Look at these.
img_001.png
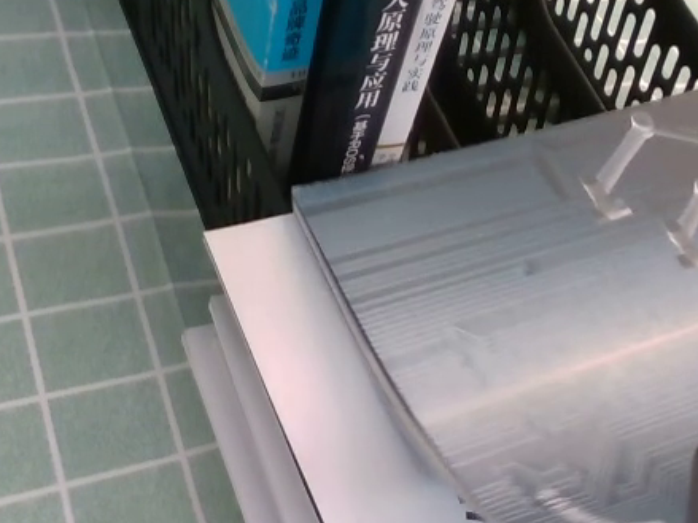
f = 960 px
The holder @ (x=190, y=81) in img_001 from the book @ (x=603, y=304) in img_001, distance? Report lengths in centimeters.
roughly 21.8 centimetres
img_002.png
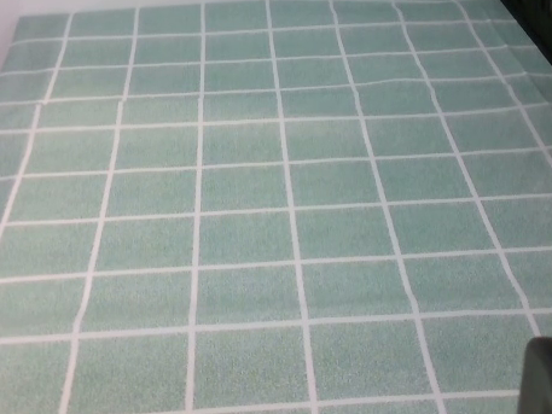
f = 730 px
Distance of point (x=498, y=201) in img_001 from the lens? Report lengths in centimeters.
Looks like 34.1 centimetres.
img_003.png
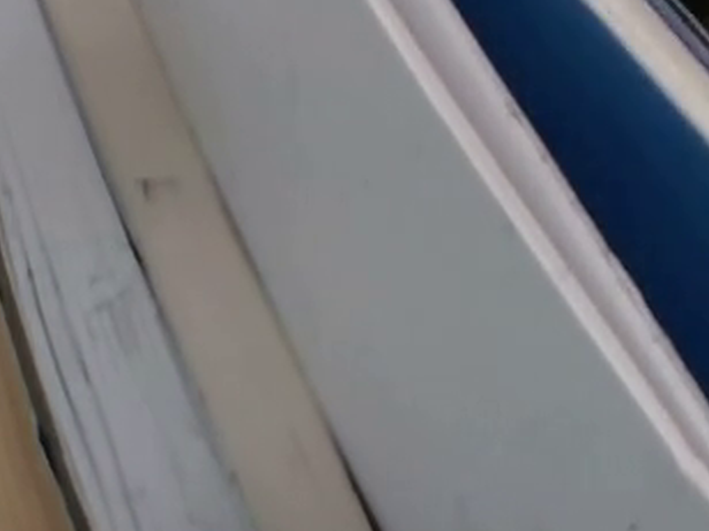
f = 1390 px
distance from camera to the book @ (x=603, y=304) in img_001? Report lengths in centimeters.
Looks like 31.7 centimetres.
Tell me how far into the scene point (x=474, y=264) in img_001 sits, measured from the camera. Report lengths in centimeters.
32.3 centimetres.
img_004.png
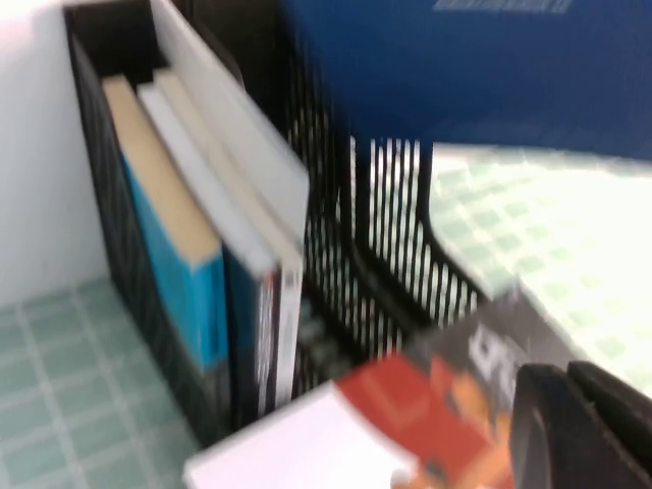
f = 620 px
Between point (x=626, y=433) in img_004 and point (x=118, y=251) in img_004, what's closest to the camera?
The closer one is point (x=626, y=433) in img_004.
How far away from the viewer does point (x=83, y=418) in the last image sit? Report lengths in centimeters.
It's 46.4 centimetres away.
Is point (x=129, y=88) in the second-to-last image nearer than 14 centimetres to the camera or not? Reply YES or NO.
NO
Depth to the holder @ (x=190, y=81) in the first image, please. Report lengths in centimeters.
Looks like 43.6 centimetres.
